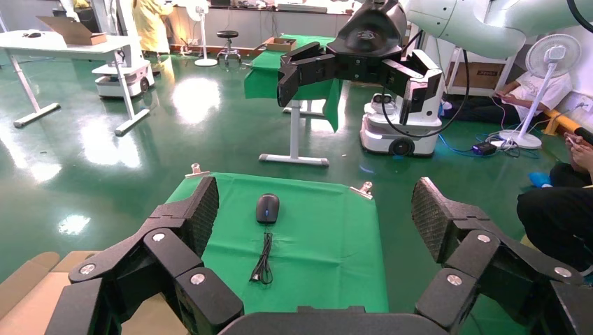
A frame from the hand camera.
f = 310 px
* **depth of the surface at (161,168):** 2.20 m
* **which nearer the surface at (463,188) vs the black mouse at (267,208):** the black mouse at (267,208)
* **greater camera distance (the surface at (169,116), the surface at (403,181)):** the surface at (169,116)
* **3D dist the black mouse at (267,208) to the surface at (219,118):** 2.33 m
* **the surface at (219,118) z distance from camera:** 2.95 m
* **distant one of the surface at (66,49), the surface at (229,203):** the surface at (66,49)
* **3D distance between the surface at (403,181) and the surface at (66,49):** 2.73 m
